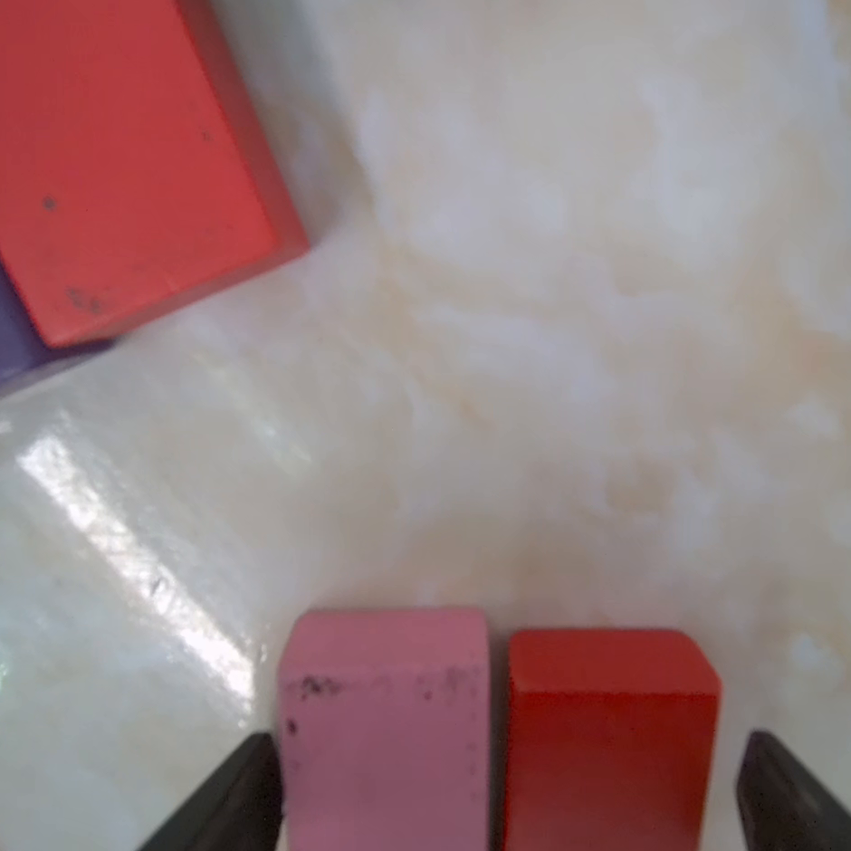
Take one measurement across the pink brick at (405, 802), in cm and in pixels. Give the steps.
Physical size ~ 2.8 cm
Opposite edges: (283, 802), (491, 802)
Apparent size = 491 - 283 = 208 px
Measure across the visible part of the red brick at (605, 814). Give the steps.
Physical size ~ 2.9 cm
Opposite edges: (504, 809), (702, 819)
Apparent size = sqrt((702 - 504)**2 + (819 - 809)**2) = 198 px
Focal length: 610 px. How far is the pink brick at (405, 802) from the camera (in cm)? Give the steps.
Distance from the camera = focal length * physical size / apparent size = 610 * 2.8 / 208 = 8.2 cm
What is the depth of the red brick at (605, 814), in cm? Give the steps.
Distance from the camera = focal length * physical size / apparent size = 610 * 2.9 / 198 = 8.9 cm
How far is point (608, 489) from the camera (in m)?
0.095
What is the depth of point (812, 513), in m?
0.098
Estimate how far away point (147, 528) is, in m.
0.089
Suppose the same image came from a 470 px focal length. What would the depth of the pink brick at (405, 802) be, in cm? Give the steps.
Distance from the camera = focal length * physical size / apparent size = 470 * 2.8 / 208 = 6.3 cm
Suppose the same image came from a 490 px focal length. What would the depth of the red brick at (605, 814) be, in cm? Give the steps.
Distance from the camera = focal length * physical size / apparent size = 490 * 2.9 / 198 = 7.2 cm
